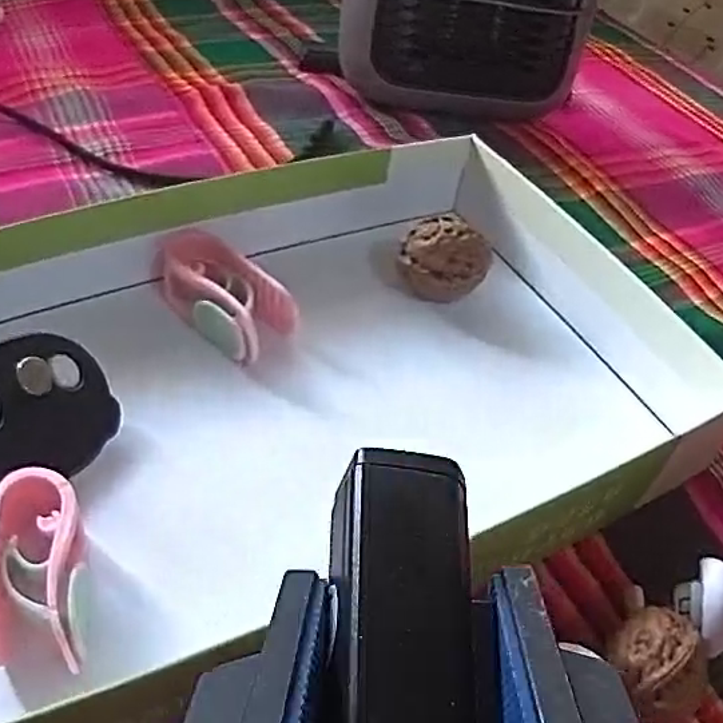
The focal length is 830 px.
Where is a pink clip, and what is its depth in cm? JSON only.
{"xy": [222, 298], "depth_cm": 23.8}
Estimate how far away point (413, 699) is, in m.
0.098
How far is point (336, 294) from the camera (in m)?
0.273
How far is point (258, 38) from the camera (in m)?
0.424
